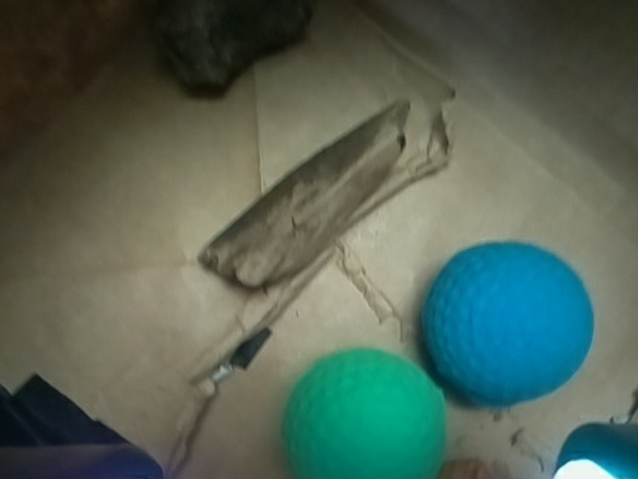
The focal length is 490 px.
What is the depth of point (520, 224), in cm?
14.0
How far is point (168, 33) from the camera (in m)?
0.12
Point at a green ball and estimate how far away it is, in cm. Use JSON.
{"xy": [364, 421], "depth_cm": 10.6}
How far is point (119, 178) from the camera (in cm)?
13.8
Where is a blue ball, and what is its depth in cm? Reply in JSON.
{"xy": [508, 310], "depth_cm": 10.7}
